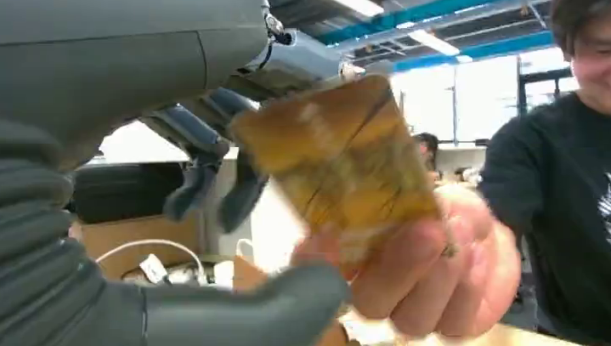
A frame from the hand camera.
Input: Range to the point at column 579, row 187?
A. 119.9 centimeters B. 32.9 centimeters C. 50.6 centimeters D. 77.9 centimeters
Output: C.
Input: Determine whether the point at column 509, row 209 is positioned farther from the camera than the point at column 88, row 210.
A. Yes B. No
Output: B.
Input: Roughly how far is the point at column 88, row 210 from the point at column 599, row 229 in the actual scene?
A. 178.1 centimeters B. 365.7 centimeters C. 751.0 centimeters D. 86.7 centimeters
Output: D.
Input: Compute the norm of the vector from the point at column 120, row 190 to the point at column 579, row 187.
A. 44.3 centimeters B. 81.2 centimeters
Output: B.
Input: Give me the direct distance from the point at column 152, row 269 to the point at column 509, row 209.
A. 288.5 centimeters B. 89.4 centimeters C. 160.6 centimeters D. 49.8 centimeters
Output: D.
Input: Could you estimate how far the point at column 599, row 229 is from the camera?
A. 49.0 centimeters B. 73.5 centimeters
Output: A.
Input: Report the depth value at the point at column 144, row 201.
A. 38.5 centimeters B. 9.4 centimeters C. 77.9 centimeters D. 19.0 centimeters
Output: C.
